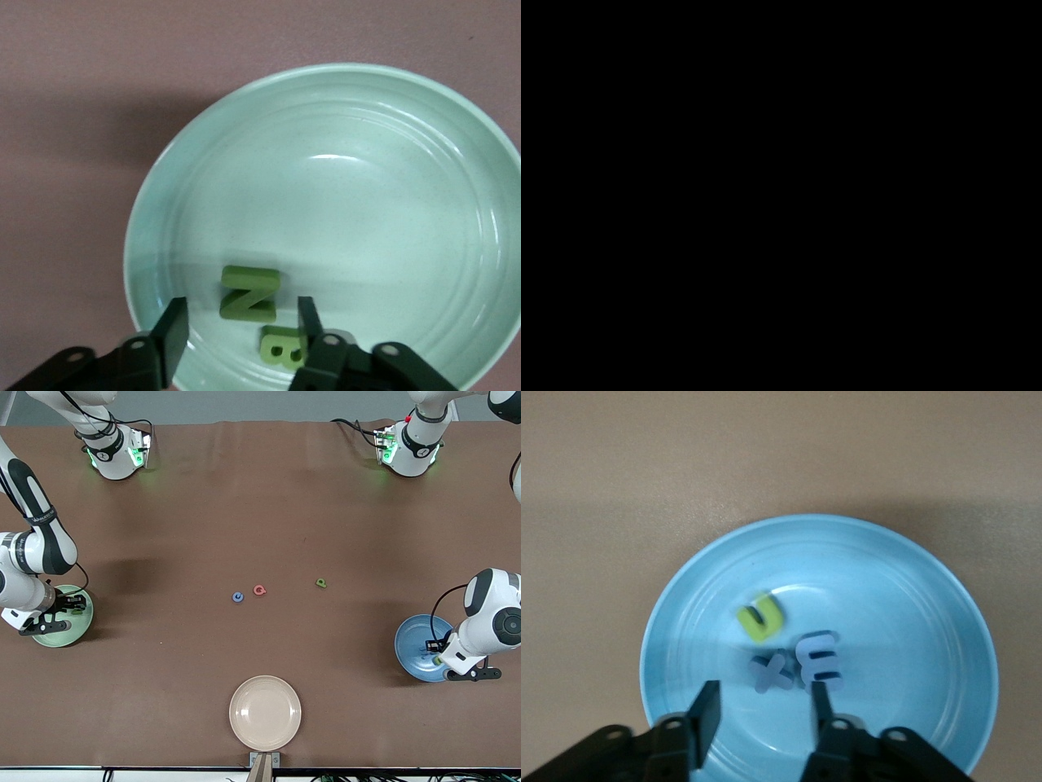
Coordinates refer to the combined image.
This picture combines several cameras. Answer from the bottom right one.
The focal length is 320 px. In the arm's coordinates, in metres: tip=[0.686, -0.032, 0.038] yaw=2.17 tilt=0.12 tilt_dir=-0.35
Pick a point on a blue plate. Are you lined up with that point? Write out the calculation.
Blue plate: pixel (904, 595)
Going straight down, the gripper lands at: (771, 683)
Gap right in the image ~ 0.075 m
Gap up in the image ~ 0.055 m
Image right, in the arm's axes = (cos(yaw), sin(yaw)) = (cos(2.17), sin(2.17)) = (-0.564, 0.826)
Image up, in the arm's axes = (-sin(yaw), cos(yaw)) = (-0.826, -0.564)
Move = gap right * image right + gap up * image up = 0.075 * (-0.564, 0.826) + 0.055 * (-0.826, -0.564) = (-0.088, 0.031) m
New position = tip + move = (0.686, -0.032) + (-0.088, 0.031) = (0.598, -0.001) m
Distance to move = sqrt((-0.088)**2 + 0.031**2) = 0.093 m
Lined up (within 0.02 m)? 0.093 >= 0.02, so no
